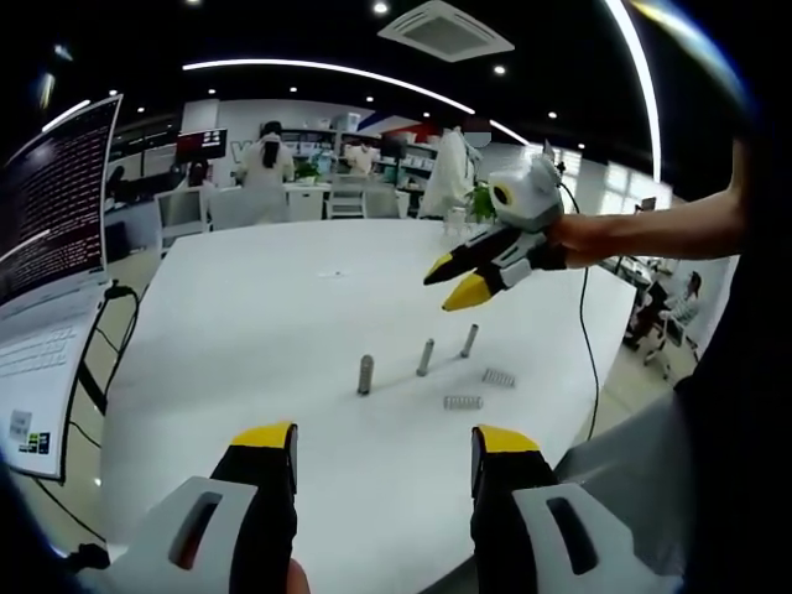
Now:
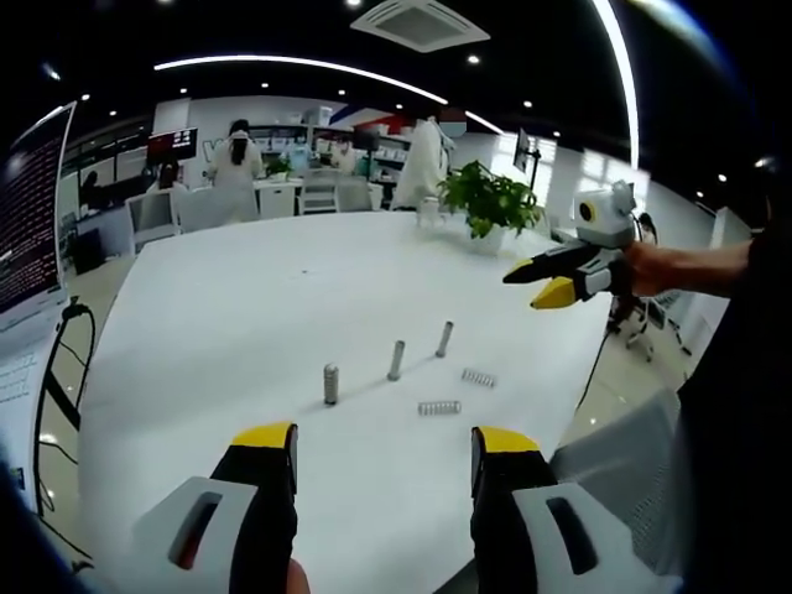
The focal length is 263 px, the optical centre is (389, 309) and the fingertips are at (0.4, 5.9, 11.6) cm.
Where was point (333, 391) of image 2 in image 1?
[367, 381]
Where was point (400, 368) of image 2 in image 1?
[428, 364]
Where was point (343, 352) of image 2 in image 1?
[373, 348]
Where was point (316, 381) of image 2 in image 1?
[348, 373]
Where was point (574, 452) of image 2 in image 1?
[581, 453]
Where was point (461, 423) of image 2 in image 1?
[478, 419]
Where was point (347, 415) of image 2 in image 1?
[378, 404]
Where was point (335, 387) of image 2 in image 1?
[370, 378]
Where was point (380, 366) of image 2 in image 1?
[409, 363]
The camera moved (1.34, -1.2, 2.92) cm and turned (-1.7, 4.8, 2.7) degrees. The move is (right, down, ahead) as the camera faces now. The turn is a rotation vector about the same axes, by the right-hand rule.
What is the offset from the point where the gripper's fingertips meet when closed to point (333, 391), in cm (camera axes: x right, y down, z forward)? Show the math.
Same point in image 1: (367, 381)
Lens distortion: too large to triangulate
Depth by eye ≈ 27.5 cm
Right of the camera ≈ -6.1 cm
Down from the camera ≈ 9.0 cm
From the fingertips = (right, down, depth) - fingertips = (-6.1, 9.0, 27.5) - (0.4, 5.9, 11.6) = (-6.5, 3.1, 15.9) cm
Between the fingers? no
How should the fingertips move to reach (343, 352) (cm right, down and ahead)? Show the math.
Same point in image 1: (373, 348)
Lens distortion: too large to triangulate
Depth by eye ≈ 37.2 cm
Right of the camera = (x - centre x) * depth / focal length = (343 - 389) * 37.2 / 263 = -6.5 cm
Down from the camera = (y - centre y) * depth / focal length = (352 - 309) * 37.2 / 263 = 6.1 cm
From the fingertips = (right, down, depth) - fingertips = (-6.5, 6.1, 37.2) - (0.4, 5.9, 11.6) = (-6.9, 0.2, 25.6) cm
Between the fingers? no
